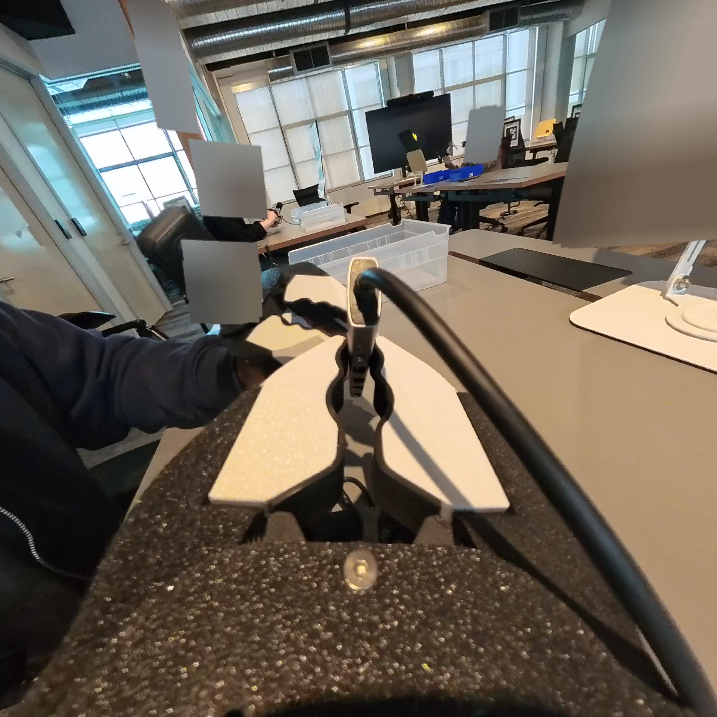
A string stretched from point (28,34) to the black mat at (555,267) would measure four hundred ninety-nine centimetres.
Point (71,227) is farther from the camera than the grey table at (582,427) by two hundred thirty-five centimetres.
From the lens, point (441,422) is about eight centimetres away.
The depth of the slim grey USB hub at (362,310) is nine centimetres.
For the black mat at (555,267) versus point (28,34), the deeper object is point (28,34).
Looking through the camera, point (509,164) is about four hundred five centimetres away.
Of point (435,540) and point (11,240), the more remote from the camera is point (11,240).
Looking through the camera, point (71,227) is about two hundred fifty-nine centimetres away.
